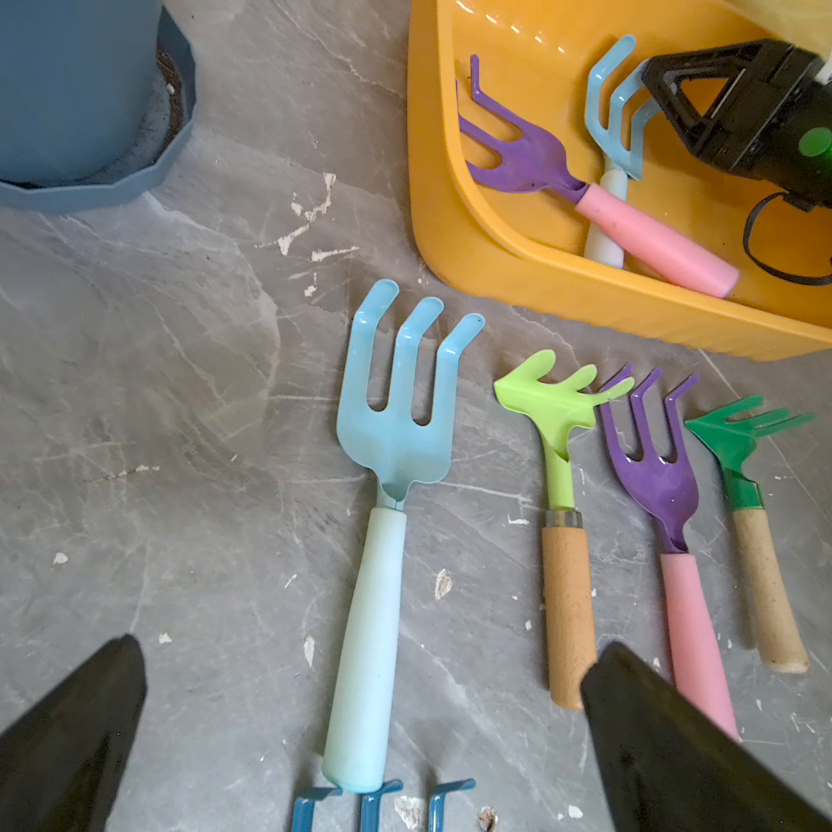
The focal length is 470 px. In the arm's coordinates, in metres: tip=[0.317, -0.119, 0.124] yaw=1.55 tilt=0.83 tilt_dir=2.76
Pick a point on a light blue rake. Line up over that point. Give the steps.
Light blue rake: at (396, 425)
Where the gripper would land: (258, 607)
Gap right in the image ≈ 0.063 m
Gap up in the image ≈ 0.079 m
Image right, in the arm's axes = (cos(yaw), sin(yaw)) = (cos(1.55), sin(1.55)) = (0.021, 1.000)
Image up, in the arm's axes = (-sin(yaw), cos(yaw)) = (-1.000, 0.021)
Move = gap right · image right + gap up · image up = 0.063 · (0.021, 1.000) + 0.079 · (-1.000, 0.021) = (-0.078, 0.065) m
Goal = tip + move = (0.317, -0.119) + (-0.078, 0.065) = (0.239, -0.054) m
Distance to move = √((-0.078)² + 0.065²) = 0.102 m
Lined up already (within 0.02 m)? 0.102 ≥ 0.02, so no
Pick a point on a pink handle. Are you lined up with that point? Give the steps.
Pink handle: at (658, 242)
Where the gripper would land: (258, 607)
Gap right in the image ≈ 0.222 m
Gap up in the image ≈ 0.191 m
Image right, in the arm's axes = (cos(yaw), sin(yaw)) = (cos(1.55), sin(1.55)) = (0.021, 1.000)
Image up, in the arm's axes = (-sin(yaw), cos(yaw)) = (-1.000, 0.021)
Move = gap right · image right + gap up · image up = 0.222 · (0.021, 1.000) + 0.191 · (-1.000, 0.021) = (-0.186, 0.226) m
Goal = tip + move = (0.317, -0.119) + (-0.186, 0.226) = (0.131, 0.107) m
Distance to move = √((-0.186)² + 0.226²) = 0.293 m
Lined up (within 0.02 m)? 0.293 ≥ 0.02, so no
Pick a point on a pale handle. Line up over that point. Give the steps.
Pale handle: at (616, 122)
Where the gripper would land: (258, 607)
Gap right in the image ≈ 0.231 m
Gap up in the image ≈ 0.297 m
Image right, in the arm's axes = (cos(yaw), sin(yaw)) = (cos(1.55), sin(1.55)) = (0.021, 1.000)
Image up, in the arm's axes = (-sin(yaw), cos(yaw)) = (-1.000, 0.021)
Move = gap right · image right + gap up · image up = 0.231 · (0.021, 1.000) + 0.297 · (-1.000, 0.021) = (-0.292, 0.237) m
Goal = tip + move = (0.317, -0.119) + (-0.292, 0.237) = (0.025, 0.118) m
Distance to move = √((-0.292)² + 0.237²) = 0.376 m
Lined up already (within 0.02 m)? 0.376 ≥ 0.02, so no
